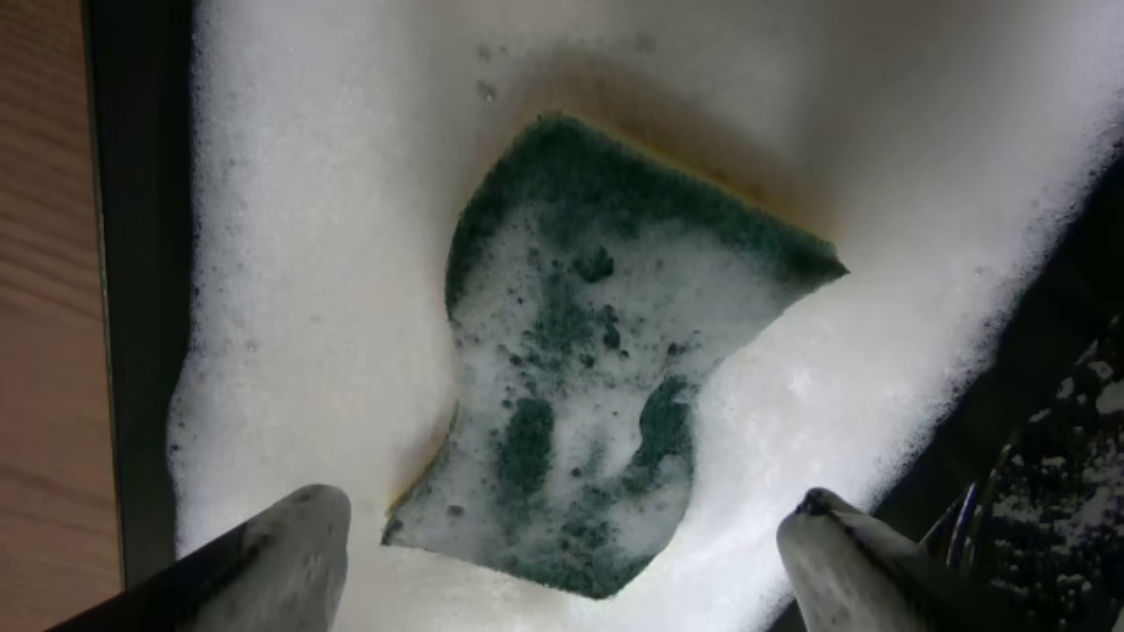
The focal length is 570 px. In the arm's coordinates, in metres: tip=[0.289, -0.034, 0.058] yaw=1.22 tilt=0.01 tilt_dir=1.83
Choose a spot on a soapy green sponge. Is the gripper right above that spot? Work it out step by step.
Soapy green sponge: at (598, 351)
Where the gripper would land: (558, 388)
Gap right in the picture ~ 0.009 m
Gap up in the picture ~ 0.010 m
Picture right, in the arm's axes = (cos(yaw), sin(yaw)) = (cos(1.22), sin(1.22)) = (0.344, 0.939)
Picture up, in the arm's axes = (-sin(yaw), cos(yaw)) = (-0.939, 0.344)
Move = gap right * picture right + gap up * picture up = 0.009 * (0.344, 0.939) + 0.010 * (-0.939, 0.344) = (-0.006, 0.012) m
New position = tip + move = (0.289, -0.034) + (-0.006, 0.012) = (0.283, -0.022) m
Length of the move = sqrt((-0.006)**2 + 0.012**2) = 0.013 m
Lined up (within 0.02 m)? 0.013 < 0.02, so yes
